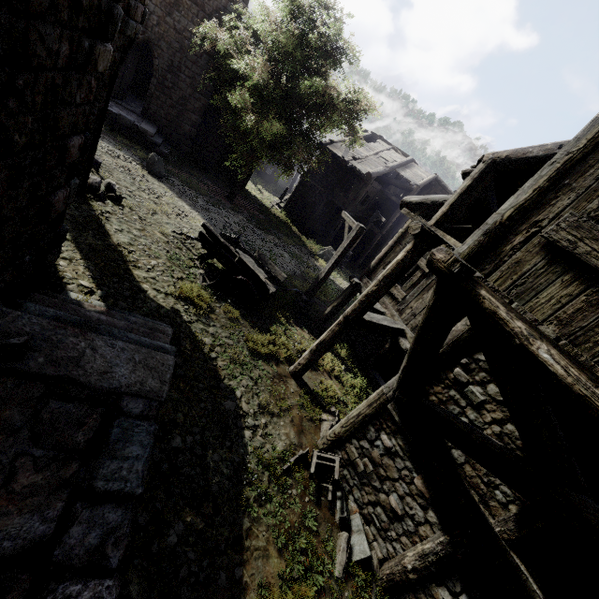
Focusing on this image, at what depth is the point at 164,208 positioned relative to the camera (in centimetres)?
1212

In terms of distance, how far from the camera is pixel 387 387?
6.30 m

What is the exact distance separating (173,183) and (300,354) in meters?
11.5

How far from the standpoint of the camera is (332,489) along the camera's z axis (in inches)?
251

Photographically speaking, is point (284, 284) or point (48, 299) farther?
point (284, 284)

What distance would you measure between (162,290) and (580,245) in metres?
8.15

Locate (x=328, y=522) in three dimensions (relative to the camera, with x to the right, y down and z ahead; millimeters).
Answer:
(551, 4309, 5781)

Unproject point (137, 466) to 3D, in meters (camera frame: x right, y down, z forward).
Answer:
(-1.75, 1.80, 3.22)

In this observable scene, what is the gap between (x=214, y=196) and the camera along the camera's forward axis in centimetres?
1866

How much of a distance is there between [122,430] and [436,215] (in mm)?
6697

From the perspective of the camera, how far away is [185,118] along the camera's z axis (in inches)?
787

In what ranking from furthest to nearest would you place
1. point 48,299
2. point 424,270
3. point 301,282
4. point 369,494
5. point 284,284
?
point 301,282 > point 284,284 > point 424,270 > point 369,494 > point 48,299

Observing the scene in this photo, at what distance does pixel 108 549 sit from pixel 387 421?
4.96 meters

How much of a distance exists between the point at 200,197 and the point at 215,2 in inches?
441

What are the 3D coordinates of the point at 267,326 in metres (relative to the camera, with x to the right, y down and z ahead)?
(-1.10, 0.91, 10.20)

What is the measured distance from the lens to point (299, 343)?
403 inches

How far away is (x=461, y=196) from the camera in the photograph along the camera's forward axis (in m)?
6.10

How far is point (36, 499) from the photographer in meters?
2.68

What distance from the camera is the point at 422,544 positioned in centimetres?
516

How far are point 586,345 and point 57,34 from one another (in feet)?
18.9

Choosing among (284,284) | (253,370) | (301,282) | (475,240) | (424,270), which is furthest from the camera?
(301,282)

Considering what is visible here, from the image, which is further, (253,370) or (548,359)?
(253,370)
